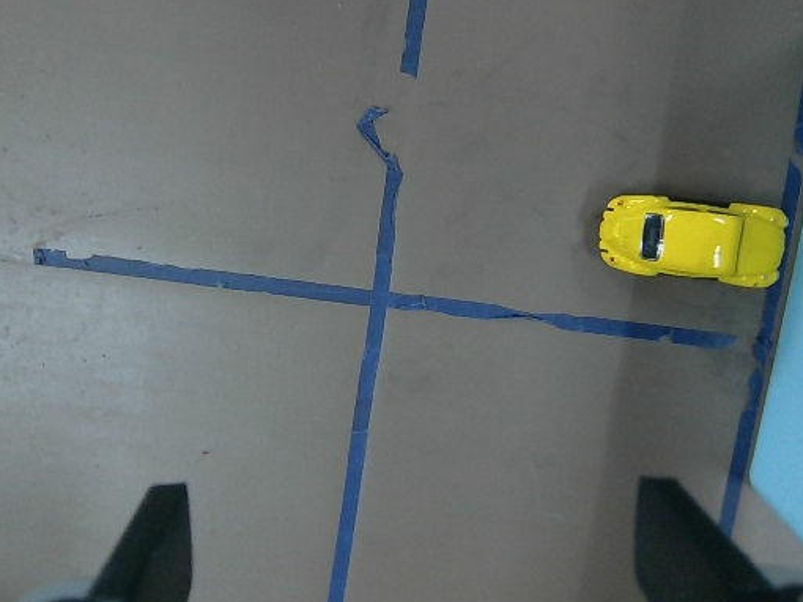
the car len (cm): 10.4
the car real width (cm): 4.1
